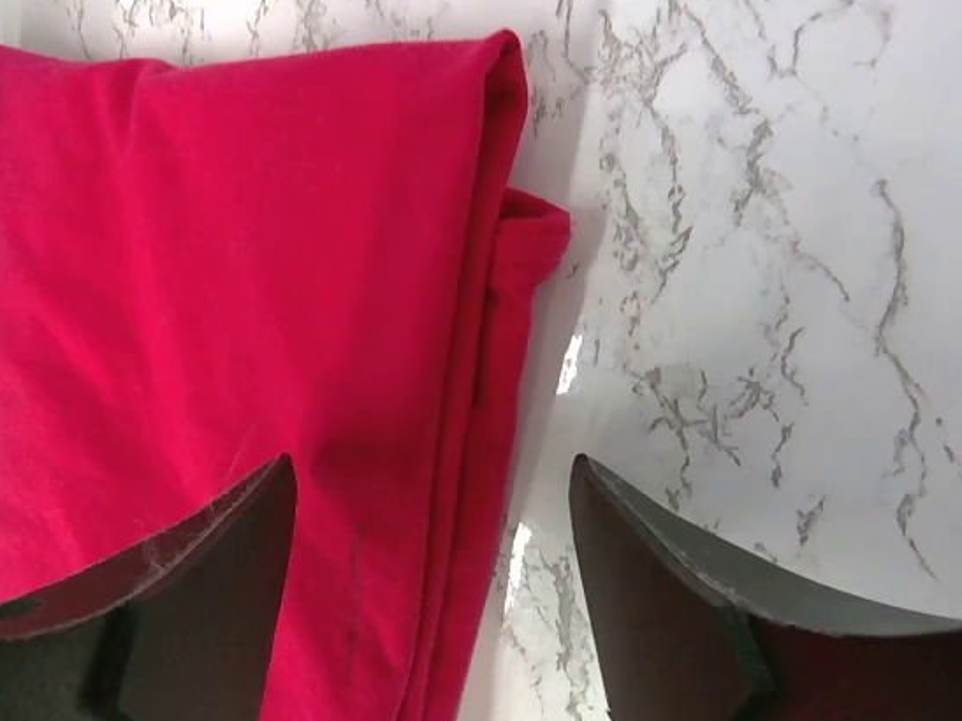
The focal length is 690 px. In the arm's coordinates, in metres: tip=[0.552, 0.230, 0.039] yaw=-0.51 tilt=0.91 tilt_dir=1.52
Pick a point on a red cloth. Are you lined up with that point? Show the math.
Red cloth: at (199, 275)
Going straight down, the gripper lands at: (431, 479)
Offset right in the image ≈ -0.061 m
Offset up in the image ≈ 0.046 m
Image right, in the arm's axes = (cos(yaw), sin(yaw)) = (cos(-0.51), sin(-0.51)) = (0.873, -0.488)
Image up, in the arm's axes = (-sin(yaw), cos(yaw)) = (0.488, 0.873)
Move = offset right * image right + offset up * image up = -0.061 * (0.873, -0.488) + 0.046 * (0.488, 0.873) = (-0.031, 0.070) m
Target = tip + move = (0.552, 0.230) + (-0.031, 0.070) = (0.521, 0.300) m
Distance to move = sqrt((-0.031)^2 + 0.070^2) = 0.077 m
Lined up (within 0.02 m)? 0.077 >= 0.02, so no
